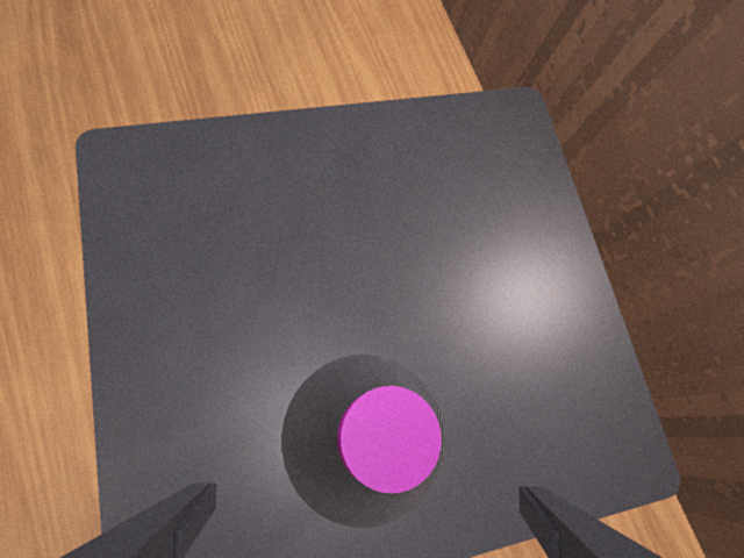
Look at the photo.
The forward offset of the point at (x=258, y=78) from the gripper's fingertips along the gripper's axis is 25 cm.
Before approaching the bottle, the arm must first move 0 cm to the right and 2 cm up.
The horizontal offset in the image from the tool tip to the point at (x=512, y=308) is 11 cm to the right.
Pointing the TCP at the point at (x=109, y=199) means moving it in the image up.
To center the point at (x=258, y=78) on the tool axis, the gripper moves 9 cm to the left and 23 cm up.
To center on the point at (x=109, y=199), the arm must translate left.
